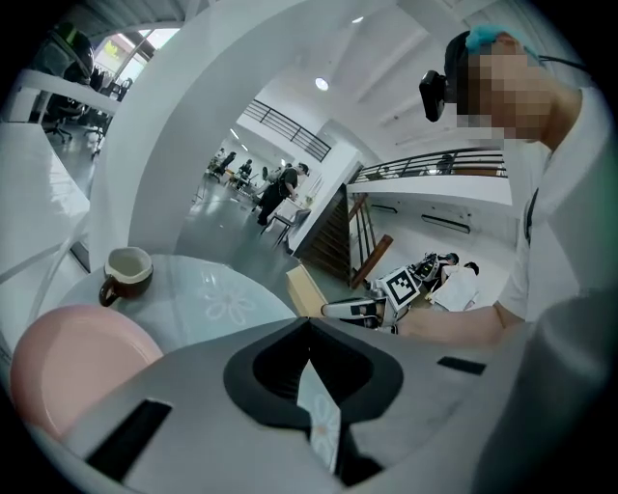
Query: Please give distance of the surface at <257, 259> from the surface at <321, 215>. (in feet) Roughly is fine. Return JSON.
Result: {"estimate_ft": 4}
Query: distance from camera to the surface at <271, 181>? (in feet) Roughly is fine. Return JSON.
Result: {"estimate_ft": 9}
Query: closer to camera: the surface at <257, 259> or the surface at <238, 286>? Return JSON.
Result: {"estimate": "surface at <238, 286>"}
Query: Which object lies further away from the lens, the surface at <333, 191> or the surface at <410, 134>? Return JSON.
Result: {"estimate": "surface at <410, 134>"}
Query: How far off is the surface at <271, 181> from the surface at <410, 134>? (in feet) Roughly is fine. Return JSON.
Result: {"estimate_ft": 17}
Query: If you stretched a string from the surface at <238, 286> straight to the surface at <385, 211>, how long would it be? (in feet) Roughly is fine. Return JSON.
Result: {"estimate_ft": 15}
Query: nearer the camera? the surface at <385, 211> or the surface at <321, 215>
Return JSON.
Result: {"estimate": "surface at <321, 215>"}
